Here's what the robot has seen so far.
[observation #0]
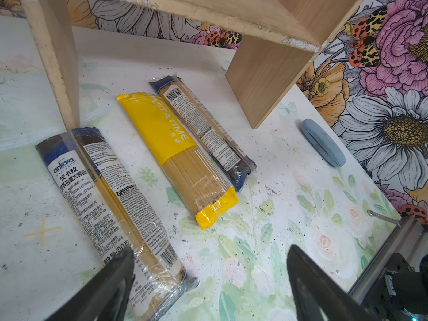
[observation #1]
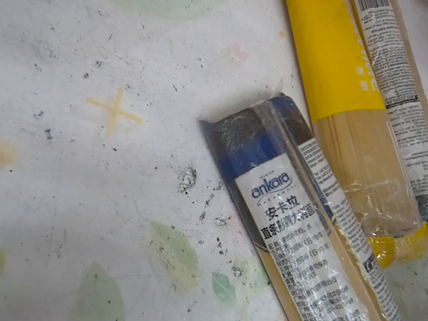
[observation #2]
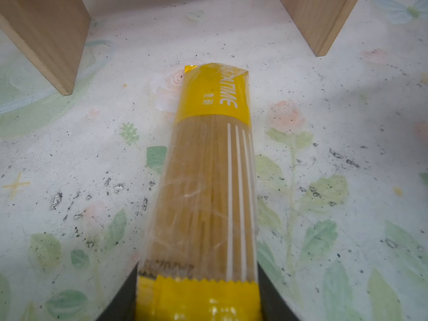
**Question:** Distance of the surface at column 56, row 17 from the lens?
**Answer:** Around 23.3 centimetres.

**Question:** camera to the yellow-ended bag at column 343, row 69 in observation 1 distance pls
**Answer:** Around 26.3 centimetres.

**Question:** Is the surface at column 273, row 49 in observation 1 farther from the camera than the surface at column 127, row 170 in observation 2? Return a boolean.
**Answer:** True

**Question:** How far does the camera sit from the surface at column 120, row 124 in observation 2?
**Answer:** Around 22.8 centimetres.

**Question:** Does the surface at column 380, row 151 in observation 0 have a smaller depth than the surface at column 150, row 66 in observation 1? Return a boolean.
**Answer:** False

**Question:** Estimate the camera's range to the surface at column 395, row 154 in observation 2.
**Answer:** Around 21.6 centimetres.

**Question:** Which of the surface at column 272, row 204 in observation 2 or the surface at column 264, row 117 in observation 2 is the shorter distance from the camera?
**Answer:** The surface at column 272, row 204 in observation 2.

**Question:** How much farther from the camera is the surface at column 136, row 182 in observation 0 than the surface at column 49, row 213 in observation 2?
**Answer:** 11.1 centimetres.

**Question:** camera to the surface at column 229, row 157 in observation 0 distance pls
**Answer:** Around 35.3 centimetres.

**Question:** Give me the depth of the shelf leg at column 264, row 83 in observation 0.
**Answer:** Around 42.1 centimetres.

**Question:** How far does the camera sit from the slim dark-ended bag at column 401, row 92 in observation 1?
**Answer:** Around 30.7 centimetres.

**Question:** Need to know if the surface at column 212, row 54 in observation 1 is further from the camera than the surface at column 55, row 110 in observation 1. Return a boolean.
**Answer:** True

